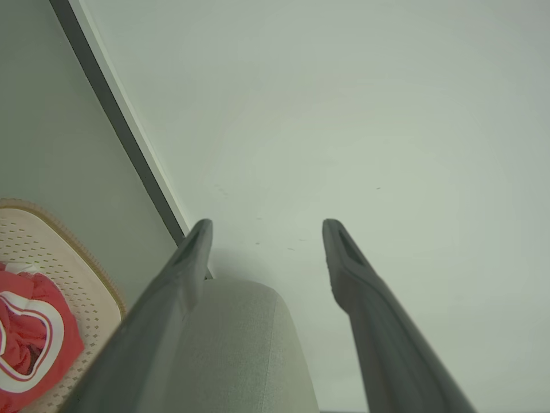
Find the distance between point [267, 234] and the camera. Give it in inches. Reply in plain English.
Point [267, 234] is at a depth of 29.8 in.
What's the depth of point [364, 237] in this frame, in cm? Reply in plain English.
Looking through the camera, point [364, 237] is about 74.1 cm away.
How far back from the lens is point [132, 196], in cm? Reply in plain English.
Looking through the camera, point [132, 196] is about 69.5 cm away.
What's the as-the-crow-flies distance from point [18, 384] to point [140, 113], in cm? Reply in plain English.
The segment joining point [18, 384] and point [140, 113] has a length of 52.5 cm.
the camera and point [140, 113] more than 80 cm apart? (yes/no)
No
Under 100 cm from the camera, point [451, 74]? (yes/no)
Yes
